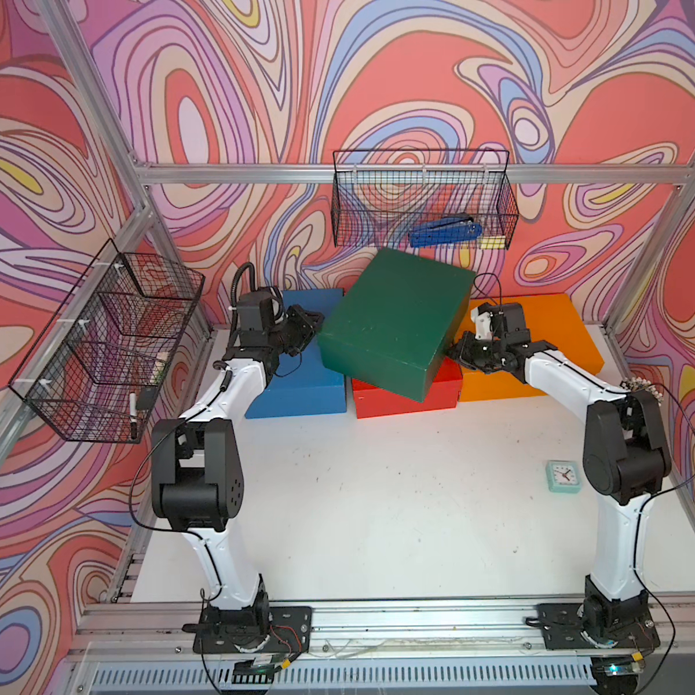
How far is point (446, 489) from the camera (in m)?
0.918
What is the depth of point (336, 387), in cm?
95.2
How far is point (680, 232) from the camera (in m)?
0.979
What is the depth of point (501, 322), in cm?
80.4
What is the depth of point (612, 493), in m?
0.558
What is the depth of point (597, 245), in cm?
107.7
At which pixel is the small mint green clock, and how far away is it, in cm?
(563, 479), 91.1 cm
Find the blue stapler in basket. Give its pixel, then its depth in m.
(448, 230), 0.831 m
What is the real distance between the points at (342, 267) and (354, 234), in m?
0.101
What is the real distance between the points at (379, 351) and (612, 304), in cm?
77.2
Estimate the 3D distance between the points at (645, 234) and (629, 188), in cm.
14.6
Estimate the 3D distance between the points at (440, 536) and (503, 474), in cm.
19.8
